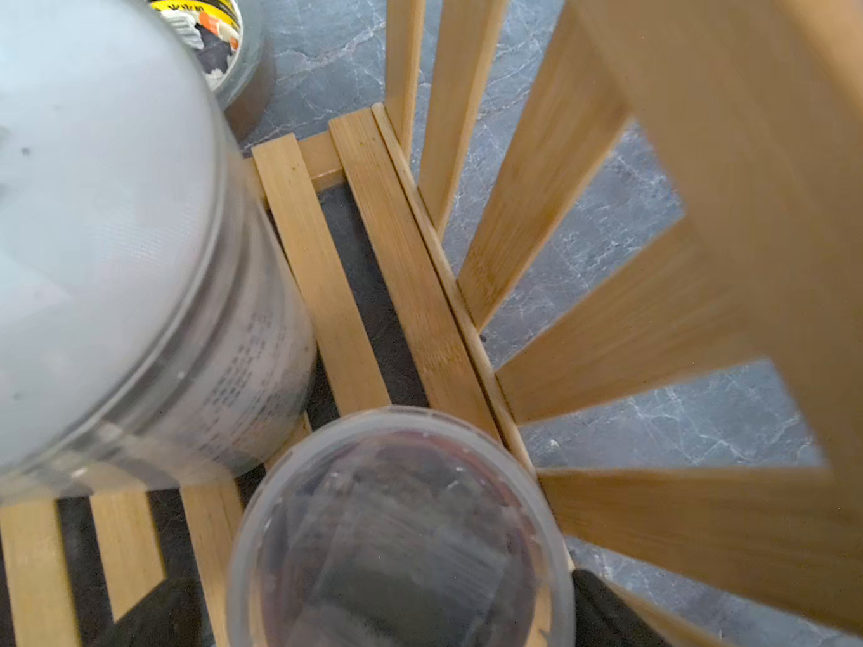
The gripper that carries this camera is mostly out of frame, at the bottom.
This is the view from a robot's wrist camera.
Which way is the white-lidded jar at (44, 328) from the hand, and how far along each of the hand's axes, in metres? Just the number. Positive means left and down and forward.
[0.051, -0.064, -0.003]

